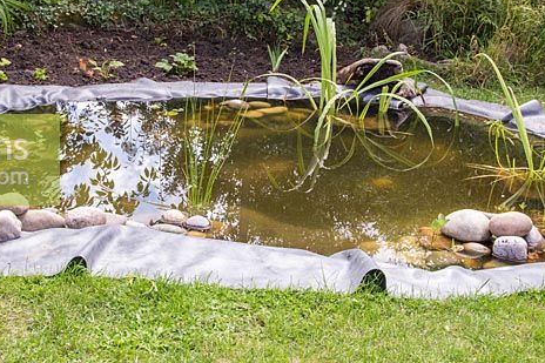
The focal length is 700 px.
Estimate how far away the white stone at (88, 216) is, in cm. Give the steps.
Edges: (65, 219), (105, 213)
True size ≈ 14.7 cm
Apparent size = √((105 - 65)² + (219 - 213)²) = 40 px
Distance from the camera = focal length × true size / apparent size = 700 × 14.7 / 40 = 257.2 cm
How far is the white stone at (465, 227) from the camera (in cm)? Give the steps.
Edges: (440, 228), (489, 228)
True size ≈ 18.6 cm
Apparent size = 489 - 440 = 49 px
Distance from the camera = focal length × true size / apparent size = 700 × 18.6 / 49 = 265.7 cm
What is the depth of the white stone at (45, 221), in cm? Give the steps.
Edges: (21, 222), (63, 217)
True size ≈ 15.2 cm
Apparent size = √((63 - 21)² + (222 - 217)²) = 42 px
Distance from the camera = focal length × true size / apparent size = 700 × 15.2 / 42 = 253.3 cm
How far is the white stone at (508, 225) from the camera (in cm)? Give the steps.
Edges: (488, 224), (533, 224)
True size ≈ 16.7 cm
Apparent size = 533 - 488 = 45 px
Distance from the camera = focal length × true size / apparent size = 700 × 16.7 / 45 = 259.8 cm
